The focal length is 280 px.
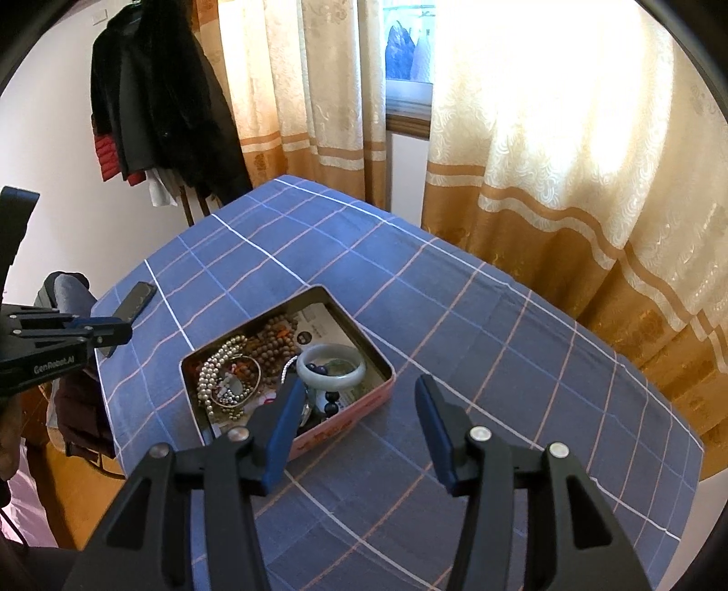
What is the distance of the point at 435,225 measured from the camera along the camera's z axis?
0.78 metres

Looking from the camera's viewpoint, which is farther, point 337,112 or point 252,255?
point 337,112

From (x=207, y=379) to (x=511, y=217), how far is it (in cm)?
71.4

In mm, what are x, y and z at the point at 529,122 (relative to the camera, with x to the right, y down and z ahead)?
(364, -394, 399)

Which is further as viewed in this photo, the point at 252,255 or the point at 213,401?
the point at 252,255

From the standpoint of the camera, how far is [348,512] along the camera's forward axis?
21.4 centimetres

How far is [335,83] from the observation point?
0.57m

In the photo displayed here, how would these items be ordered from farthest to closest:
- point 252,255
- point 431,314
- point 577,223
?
1. point 577,223
2. point 252,255
3. point 431,314

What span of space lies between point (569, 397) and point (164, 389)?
1.701ft

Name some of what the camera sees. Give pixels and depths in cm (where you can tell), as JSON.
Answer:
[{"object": "pearl strand", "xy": [214, 368]}, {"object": "blue checked tablecloth", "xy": [455, 318], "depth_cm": 34.3}, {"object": "pale jade bangle", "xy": [331, 367]}, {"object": "pink tin", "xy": [346, 421], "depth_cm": 25.4}]

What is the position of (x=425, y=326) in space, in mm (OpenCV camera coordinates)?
(87, 20, 340)

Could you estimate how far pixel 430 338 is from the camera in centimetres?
32.9

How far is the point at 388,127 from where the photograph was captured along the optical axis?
73.5 centimetres

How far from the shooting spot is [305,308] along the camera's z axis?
0.35 metres

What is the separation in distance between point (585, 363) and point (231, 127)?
133.4cm

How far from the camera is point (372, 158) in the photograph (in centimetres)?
78.2

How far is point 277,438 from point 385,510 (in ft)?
0.68

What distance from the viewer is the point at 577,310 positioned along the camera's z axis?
0.58m
